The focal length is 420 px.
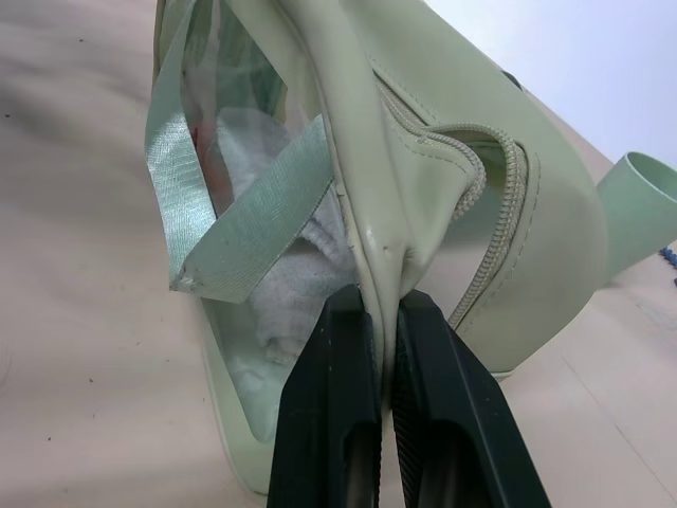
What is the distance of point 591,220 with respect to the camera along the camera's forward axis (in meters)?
0.100

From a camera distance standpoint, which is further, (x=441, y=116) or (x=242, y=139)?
(x=242, y=139)

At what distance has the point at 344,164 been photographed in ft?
0.281

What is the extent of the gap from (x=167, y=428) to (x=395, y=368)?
133 millimetres

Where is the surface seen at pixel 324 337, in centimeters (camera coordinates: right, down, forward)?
(-0.2, 1.4, 7.1)

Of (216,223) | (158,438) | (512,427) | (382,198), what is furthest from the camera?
(158,438)

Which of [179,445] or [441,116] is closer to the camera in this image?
[441,116]

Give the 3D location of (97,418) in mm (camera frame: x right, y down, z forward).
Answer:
(-93, 65, 163)

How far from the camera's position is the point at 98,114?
0.283 metres

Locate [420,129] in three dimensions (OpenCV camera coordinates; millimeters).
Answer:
(21, -30, 100)

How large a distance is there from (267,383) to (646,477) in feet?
0.759

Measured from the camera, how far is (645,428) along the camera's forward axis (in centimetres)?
26.6

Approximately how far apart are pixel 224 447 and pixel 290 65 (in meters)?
0.147

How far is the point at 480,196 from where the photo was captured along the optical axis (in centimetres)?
9.3

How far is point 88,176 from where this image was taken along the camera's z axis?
247 mm

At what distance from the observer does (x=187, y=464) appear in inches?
6.44

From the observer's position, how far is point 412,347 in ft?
0.227

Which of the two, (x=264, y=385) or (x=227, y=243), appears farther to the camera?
(x=264, y=385)

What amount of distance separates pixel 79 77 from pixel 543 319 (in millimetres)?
340

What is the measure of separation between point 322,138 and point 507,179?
1.62 inches

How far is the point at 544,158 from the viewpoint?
95 millimetres

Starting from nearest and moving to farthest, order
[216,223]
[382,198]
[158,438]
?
[382,198] → [216,223] → [158,438]

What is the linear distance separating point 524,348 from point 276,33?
113 mm
